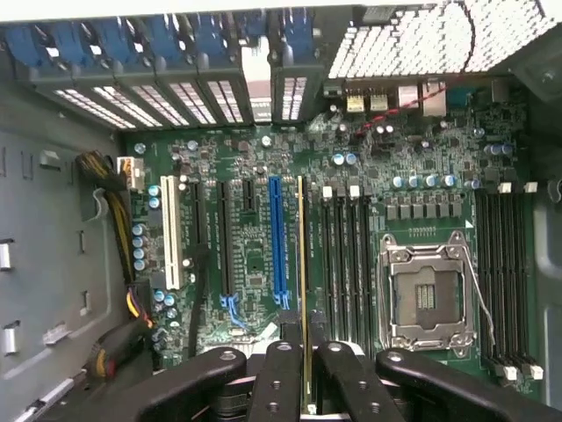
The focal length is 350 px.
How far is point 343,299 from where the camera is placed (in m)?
0.276

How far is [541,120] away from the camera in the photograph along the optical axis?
0.875 feet

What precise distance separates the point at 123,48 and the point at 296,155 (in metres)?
0.150

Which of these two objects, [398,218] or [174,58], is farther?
[398,218]

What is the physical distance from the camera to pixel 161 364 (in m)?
0.277

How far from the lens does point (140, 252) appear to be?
268 mm

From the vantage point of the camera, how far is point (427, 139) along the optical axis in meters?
0.277

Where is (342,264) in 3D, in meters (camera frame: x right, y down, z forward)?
(0.049, 0.039, 0.275)

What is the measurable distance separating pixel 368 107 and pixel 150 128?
17.1cm

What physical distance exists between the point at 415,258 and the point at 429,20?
0.563 feet

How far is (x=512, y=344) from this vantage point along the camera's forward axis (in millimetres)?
276

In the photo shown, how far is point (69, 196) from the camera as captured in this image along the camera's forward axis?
20.8 centimetres

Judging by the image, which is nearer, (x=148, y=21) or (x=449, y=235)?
(x=148, y=21)

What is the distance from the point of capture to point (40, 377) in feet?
0.570

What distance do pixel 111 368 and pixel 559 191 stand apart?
1.098ft

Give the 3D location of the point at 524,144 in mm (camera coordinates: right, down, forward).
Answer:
(199, -58, 279)

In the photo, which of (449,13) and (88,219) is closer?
(449,13)
